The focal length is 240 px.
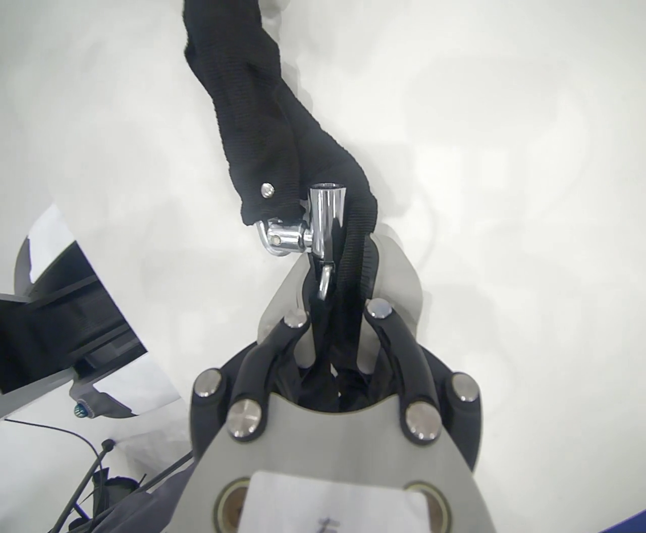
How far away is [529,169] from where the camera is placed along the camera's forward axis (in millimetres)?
121

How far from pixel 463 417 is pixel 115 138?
236 millimetres

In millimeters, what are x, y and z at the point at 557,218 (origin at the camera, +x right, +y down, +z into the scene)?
(119, -21, 123)

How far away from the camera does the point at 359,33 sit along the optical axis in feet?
0.40

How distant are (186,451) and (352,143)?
5.049 ft

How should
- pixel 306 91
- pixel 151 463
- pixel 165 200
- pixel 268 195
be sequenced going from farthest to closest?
pixel 151 463
pixel 165 200
pixel 306 91
pixel 268 195

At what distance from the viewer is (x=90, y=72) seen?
14.7 cm

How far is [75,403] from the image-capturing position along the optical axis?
2.020 feet

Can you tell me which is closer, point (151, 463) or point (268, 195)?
point (268, 195)

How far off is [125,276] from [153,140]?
9.9cm

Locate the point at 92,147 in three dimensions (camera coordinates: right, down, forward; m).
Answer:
(-0.168, -0.079, 0.155)

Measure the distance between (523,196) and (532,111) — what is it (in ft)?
0.14

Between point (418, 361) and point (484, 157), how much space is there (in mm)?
112

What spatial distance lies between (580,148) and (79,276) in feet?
2.85

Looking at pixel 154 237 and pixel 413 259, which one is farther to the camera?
pixel 154 237

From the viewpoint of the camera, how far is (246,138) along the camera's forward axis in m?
0.11

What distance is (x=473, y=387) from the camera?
0.225 ft

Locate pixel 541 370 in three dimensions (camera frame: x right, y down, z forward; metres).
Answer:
(0.125, 0.066, 0.137)

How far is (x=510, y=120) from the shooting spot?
0.390ft

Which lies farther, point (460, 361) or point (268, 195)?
point (460, 361)

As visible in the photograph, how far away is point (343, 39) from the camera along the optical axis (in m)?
0.12

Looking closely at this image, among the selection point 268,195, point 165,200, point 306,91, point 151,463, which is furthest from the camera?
point 151,463

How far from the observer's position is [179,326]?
0.554 ft
